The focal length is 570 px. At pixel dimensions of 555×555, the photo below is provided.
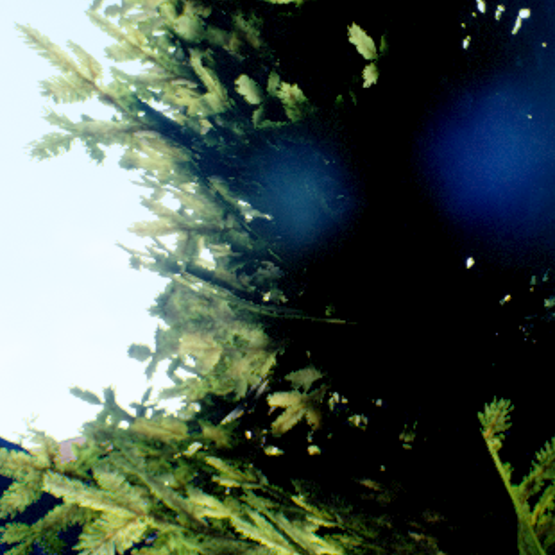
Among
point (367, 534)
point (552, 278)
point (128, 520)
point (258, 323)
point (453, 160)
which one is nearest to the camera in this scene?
point (128, 520)

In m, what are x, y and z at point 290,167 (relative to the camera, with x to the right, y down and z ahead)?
(0.07, -0.60, 3.07)

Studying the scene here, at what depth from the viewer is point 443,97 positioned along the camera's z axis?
9.45 ft

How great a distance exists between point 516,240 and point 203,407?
2582mm

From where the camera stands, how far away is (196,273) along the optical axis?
12.2ft

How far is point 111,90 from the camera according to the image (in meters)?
3.46

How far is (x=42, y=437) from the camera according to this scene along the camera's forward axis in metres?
3.76

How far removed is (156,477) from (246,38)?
2.53 m

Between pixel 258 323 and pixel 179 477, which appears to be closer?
pixel 258 323

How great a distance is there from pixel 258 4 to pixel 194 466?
2.84 metres

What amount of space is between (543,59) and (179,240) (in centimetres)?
230

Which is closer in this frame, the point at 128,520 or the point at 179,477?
the point at 128,520

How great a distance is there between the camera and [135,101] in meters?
3.56

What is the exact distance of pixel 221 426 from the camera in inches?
133

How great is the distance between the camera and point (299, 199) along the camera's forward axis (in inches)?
126

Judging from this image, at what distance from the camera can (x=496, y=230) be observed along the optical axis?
147 inches

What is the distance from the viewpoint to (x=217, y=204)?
364 centimetres

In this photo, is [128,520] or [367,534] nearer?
[128,520]

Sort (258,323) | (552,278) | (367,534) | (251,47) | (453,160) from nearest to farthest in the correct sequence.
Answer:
(367,534) < (453,160) < (258,323) < (251,47) < (552,278)

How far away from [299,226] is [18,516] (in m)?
28.5

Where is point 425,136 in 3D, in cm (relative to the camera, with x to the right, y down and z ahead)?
(92, -88, 342)

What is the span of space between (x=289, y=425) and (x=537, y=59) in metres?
2.45

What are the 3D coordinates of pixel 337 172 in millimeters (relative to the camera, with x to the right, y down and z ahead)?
(322, -570, 3036)
